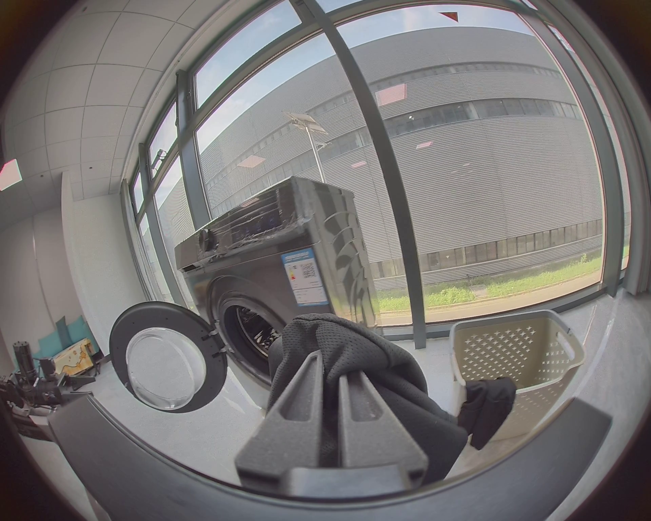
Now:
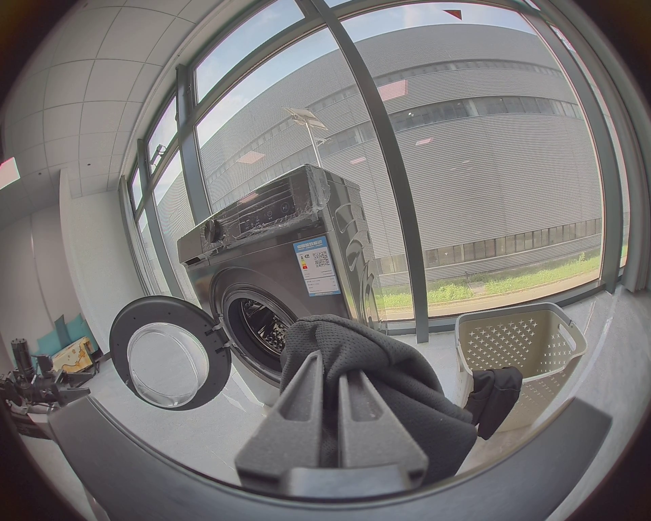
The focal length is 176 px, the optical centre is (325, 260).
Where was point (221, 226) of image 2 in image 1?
[214, 235]
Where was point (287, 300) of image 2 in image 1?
[278, 309]
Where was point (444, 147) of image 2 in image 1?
[440, 151]
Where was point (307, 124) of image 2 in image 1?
[307, 128]
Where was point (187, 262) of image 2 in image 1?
[184, 268]
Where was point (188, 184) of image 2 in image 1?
[188, 189]
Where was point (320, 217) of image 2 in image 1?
[307, 229]
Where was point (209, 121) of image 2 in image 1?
[209, 126]
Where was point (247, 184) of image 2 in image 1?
[249, 188]
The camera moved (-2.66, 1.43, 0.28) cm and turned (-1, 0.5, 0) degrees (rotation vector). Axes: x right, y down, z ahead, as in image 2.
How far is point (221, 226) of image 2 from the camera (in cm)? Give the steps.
Match in image 1: (214, 235)
Lens distortion: too large to triangulate
Depth ≈ 38.9 cm
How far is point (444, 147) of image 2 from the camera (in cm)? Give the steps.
Match in image 1: (440, 151)
Lens distortion: too large to triangulate
Depth ≈ 62.6 cm
